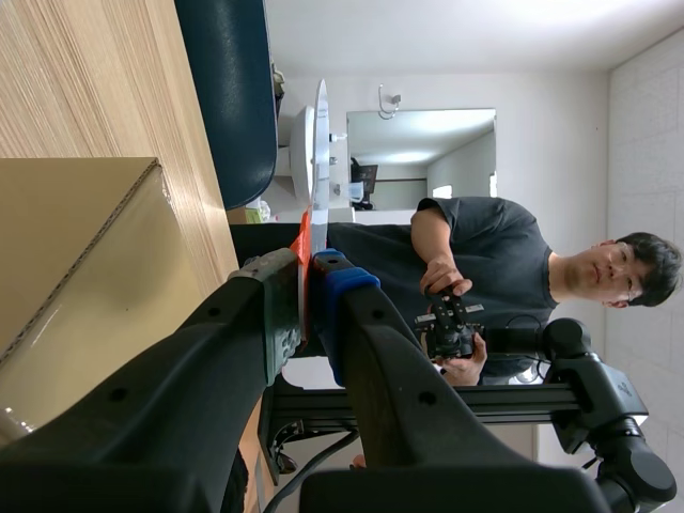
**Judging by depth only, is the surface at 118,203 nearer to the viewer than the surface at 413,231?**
yes

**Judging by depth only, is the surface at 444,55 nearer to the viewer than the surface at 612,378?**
no

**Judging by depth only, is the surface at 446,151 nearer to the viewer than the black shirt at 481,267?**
no

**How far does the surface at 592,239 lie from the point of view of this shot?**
~8.3 ft

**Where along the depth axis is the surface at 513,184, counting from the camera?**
~8.3 ft

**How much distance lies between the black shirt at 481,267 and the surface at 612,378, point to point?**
~1.3 ft

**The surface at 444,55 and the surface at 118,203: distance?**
~7.9 ft

